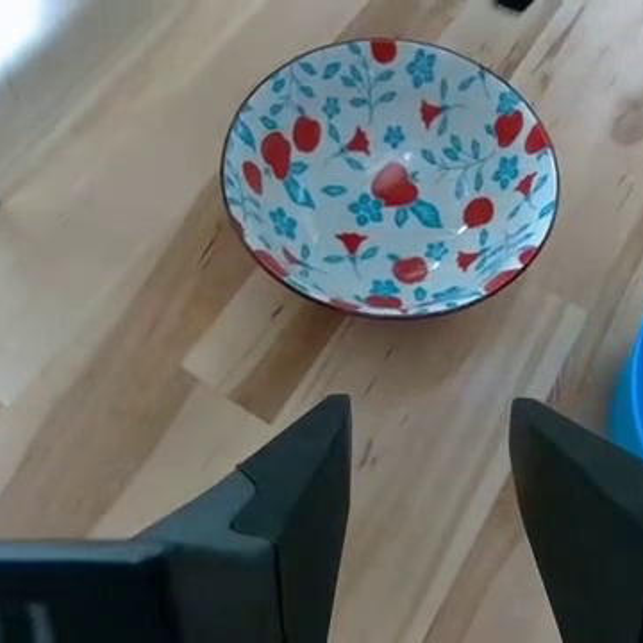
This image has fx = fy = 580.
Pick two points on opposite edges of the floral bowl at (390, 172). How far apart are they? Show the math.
Real size ≈ 12.0 cm
Edges: (222, 178), (558, 178)
Apparent size = 558 − 222 = 336 px
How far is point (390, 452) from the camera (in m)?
0.227
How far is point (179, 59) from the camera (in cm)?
28.6
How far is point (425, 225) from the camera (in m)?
0.251
